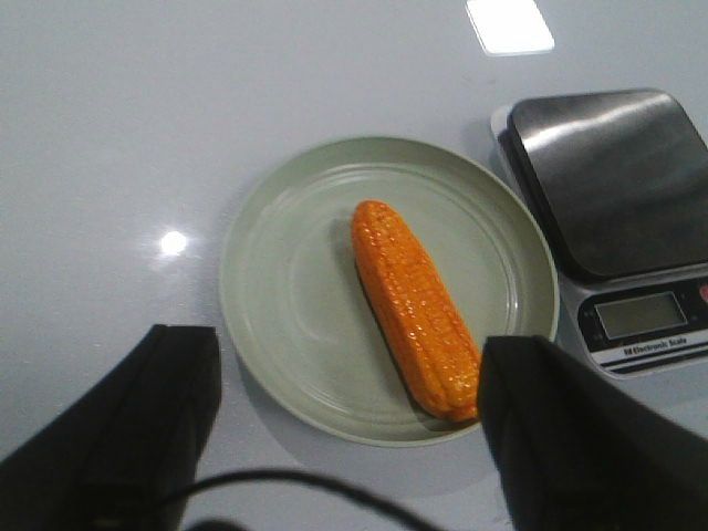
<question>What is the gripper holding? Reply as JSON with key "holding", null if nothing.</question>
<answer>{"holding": null}</answer>
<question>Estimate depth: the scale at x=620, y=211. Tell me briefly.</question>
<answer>Relative to the camera, the scale at x=620, y=211 sits at a depth of 34.3 cm.</answer>
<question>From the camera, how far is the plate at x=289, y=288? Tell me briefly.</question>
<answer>The plate at x=289, y=288 appears at a camera distance of 32.2 cm.</answer>
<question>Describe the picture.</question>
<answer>A bumpy orange object lies on a pale green plate on a light grey surface, with an electronic scale to the right and dark gripper fingers in the foreground.</answer>
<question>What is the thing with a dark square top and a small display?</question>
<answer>It is an electronic scale.</answer>
